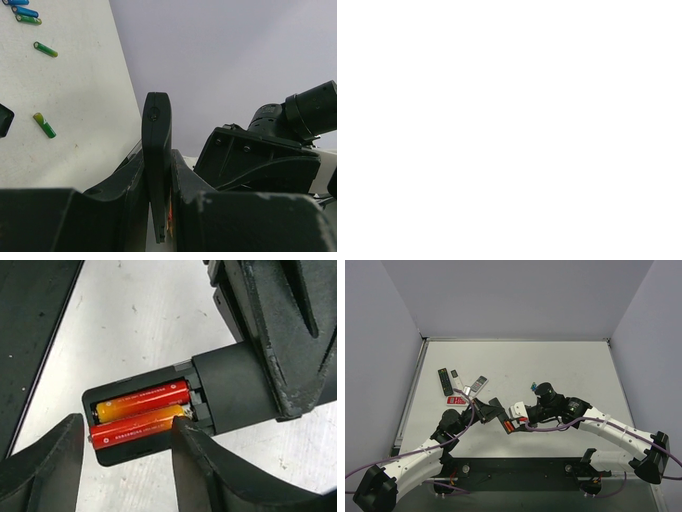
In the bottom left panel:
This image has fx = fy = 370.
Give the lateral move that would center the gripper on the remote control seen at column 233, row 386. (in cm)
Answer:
Right by 4.7 centimetres.
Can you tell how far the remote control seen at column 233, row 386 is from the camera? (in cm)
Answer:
Approximately 16.3 centimetres.
